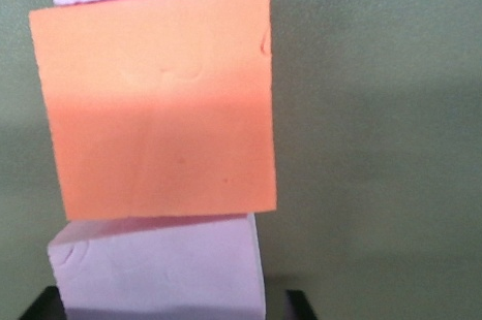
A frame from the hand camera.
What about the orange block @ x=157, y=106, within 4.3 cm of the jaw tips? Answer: no
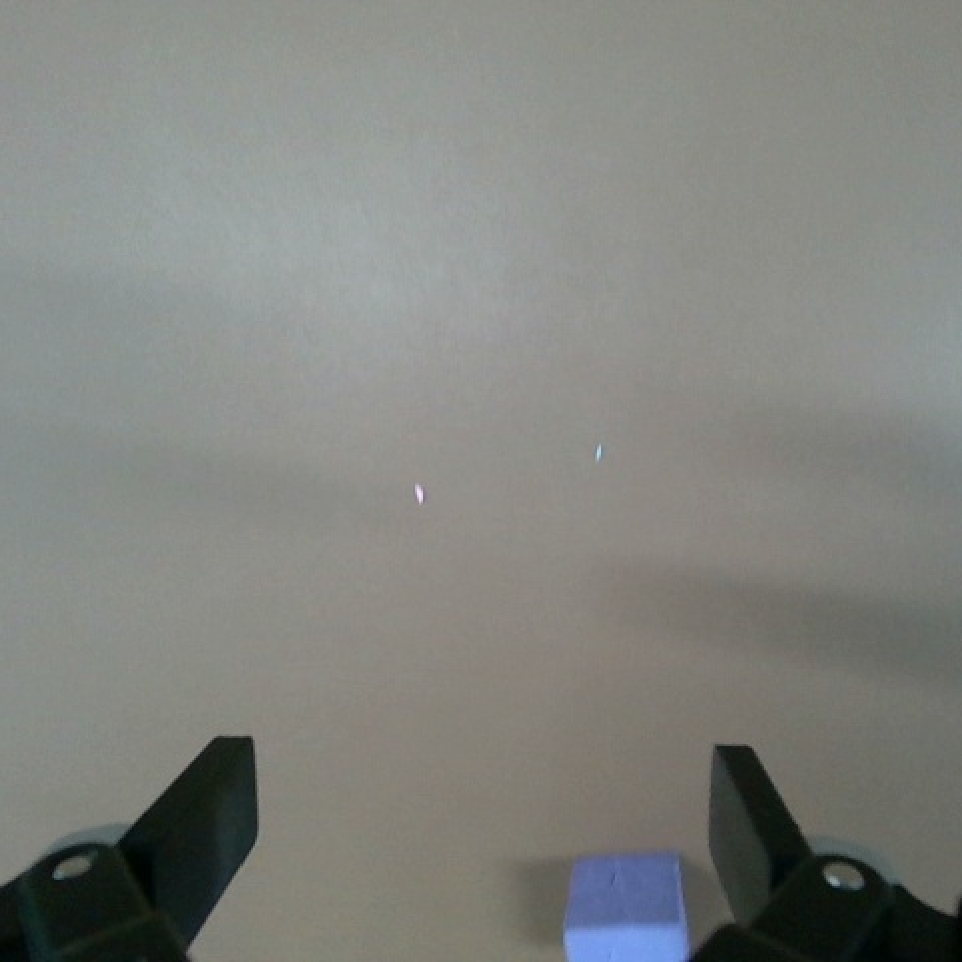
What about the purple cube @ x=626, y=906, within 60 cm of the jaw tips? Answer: yes
